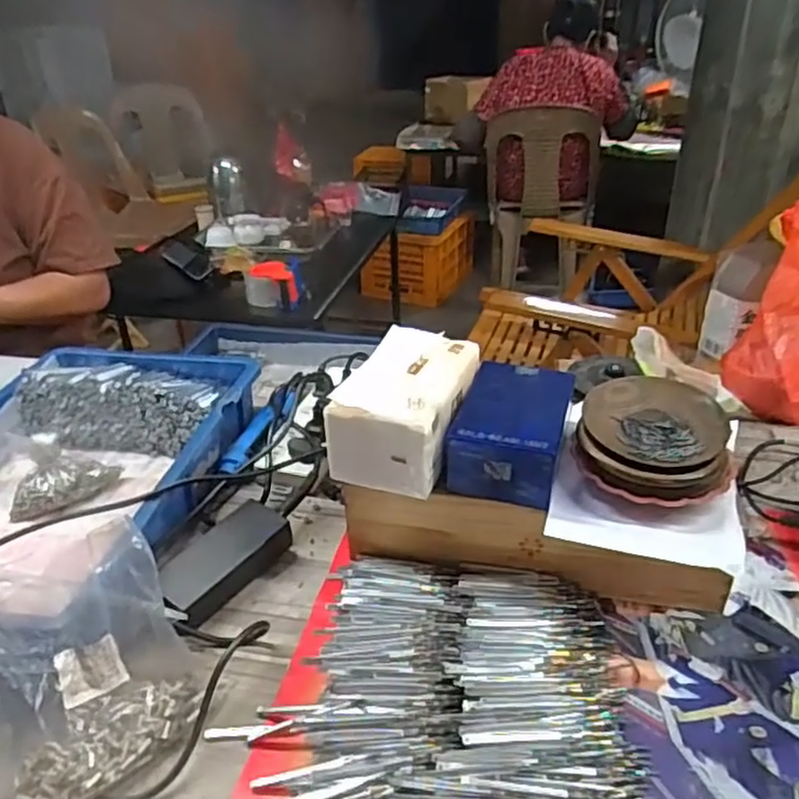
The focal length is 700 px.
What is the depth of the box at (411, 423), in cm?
64.1
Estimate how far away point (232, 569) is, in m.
0.632
